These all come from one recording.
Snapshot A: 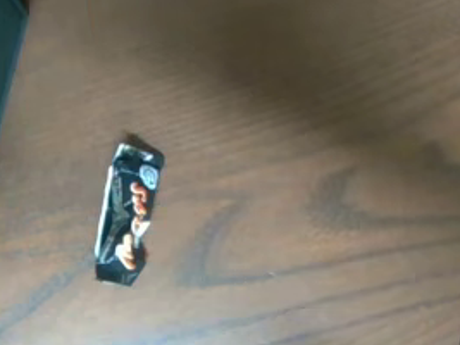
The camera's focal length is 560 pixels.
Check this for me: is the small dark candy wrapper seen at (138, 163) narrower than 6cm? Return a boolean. true
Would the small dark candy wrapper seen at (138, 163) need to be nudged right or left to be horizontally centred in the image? right
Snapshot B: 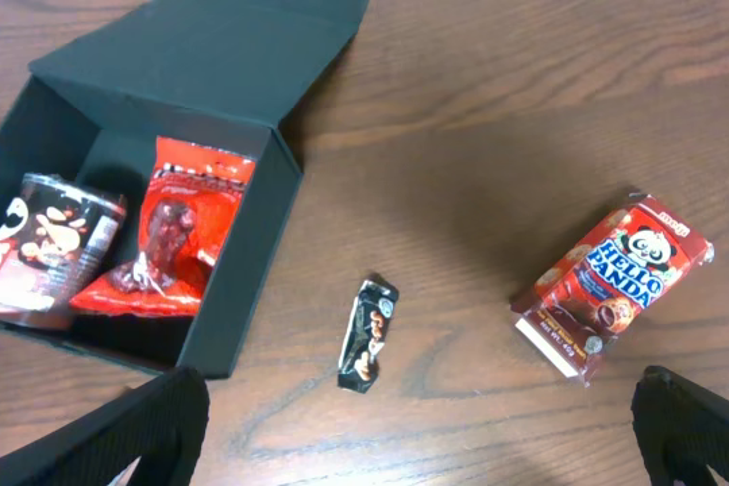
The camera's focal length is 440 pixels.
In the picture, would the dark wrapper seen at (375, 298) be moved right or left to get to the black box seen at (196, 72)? left
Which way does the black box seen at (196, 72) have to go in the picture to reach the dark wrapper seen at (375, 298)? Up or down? down
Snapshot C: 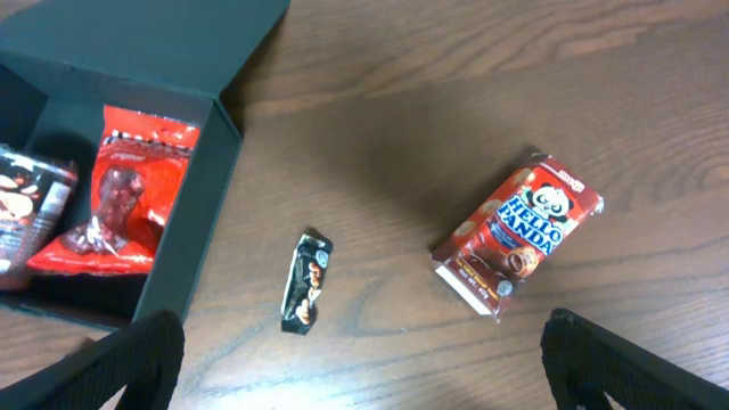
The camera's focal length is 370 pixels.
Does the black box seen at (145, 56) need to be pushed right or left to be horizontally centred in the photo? right
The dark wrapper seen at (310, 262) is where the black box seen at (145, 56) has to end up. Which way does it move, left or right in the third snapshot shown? right
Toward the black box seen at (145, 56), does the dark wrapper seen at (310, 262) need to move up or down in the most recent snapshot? up
